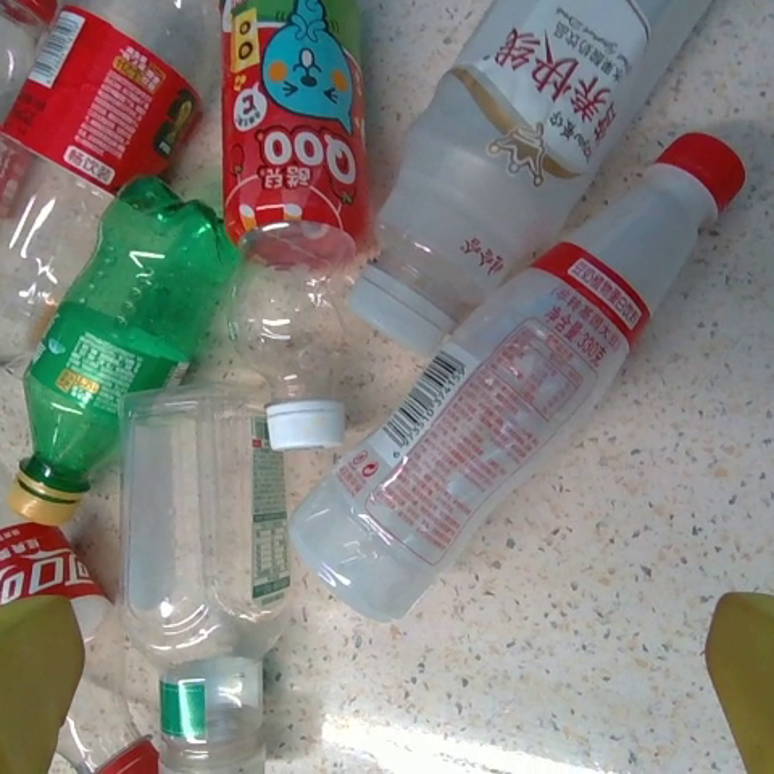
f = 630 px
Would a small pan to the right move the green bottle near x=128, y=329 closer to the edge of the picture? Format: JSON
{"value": "yes"}

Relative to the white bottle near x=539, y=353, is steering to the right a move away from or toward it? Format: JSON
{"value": "toward"}

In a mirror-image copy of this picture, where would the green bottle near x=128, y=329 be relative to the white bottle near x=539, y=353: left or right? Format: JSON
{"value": "right"}

